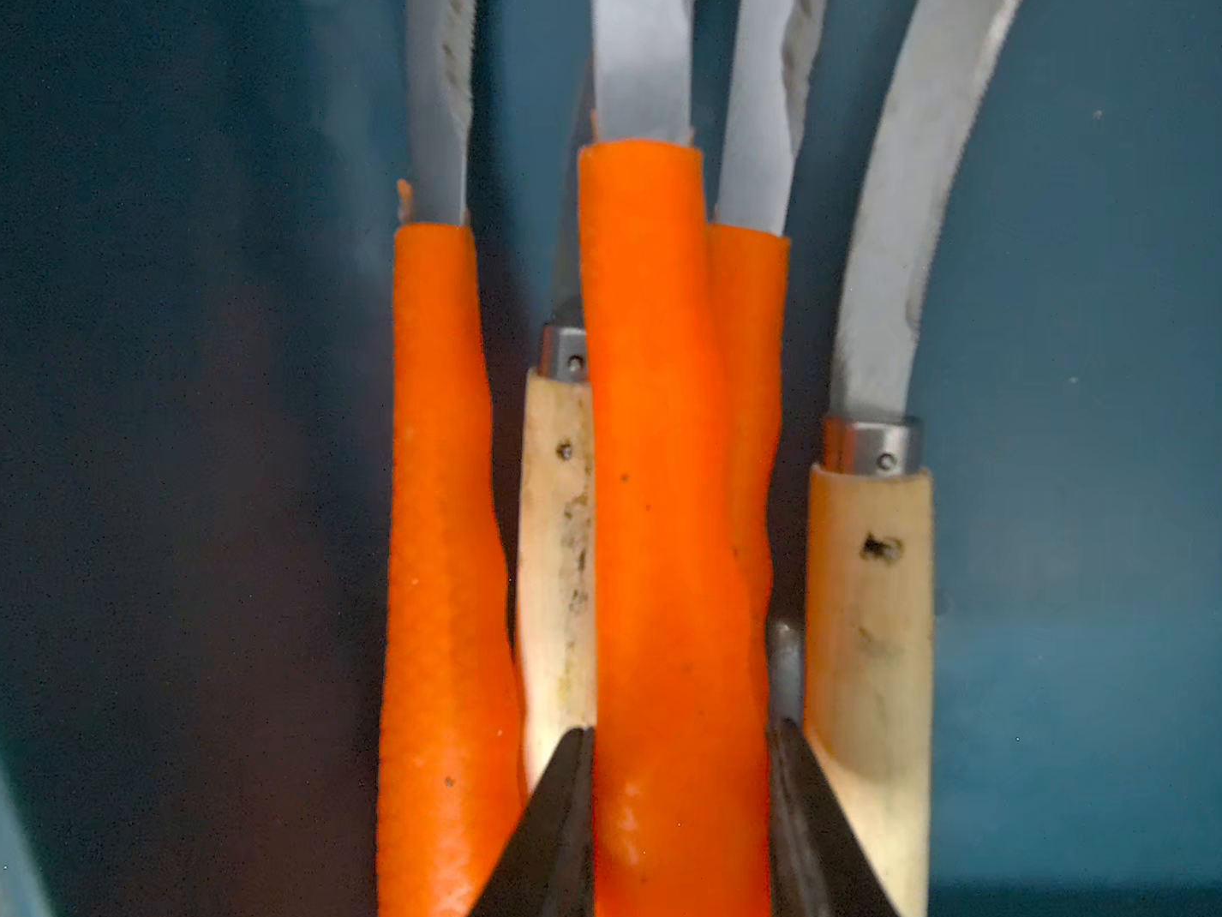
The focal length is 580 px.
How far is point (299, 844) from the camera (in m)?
0.095
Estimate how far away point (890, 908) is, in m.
0.060
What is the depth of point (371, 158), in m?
0.107
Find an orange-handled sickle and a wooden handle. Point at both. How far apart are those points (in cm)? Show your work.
Orange-handled sickle: at (451, 777), depth ~ 10.0 cm
Wooden handle: at (868, 649), depth ~ 9.4 cm
Offset in the image plane ~ 7.4 cm
Depth offset = 10.0 - 9.4 = 0.6 cm
Total distance = sqrt(offset in the image plane**2 + depth offset**2) = sqrt(7.4**2 + 0.6**2) = 7.4 cm
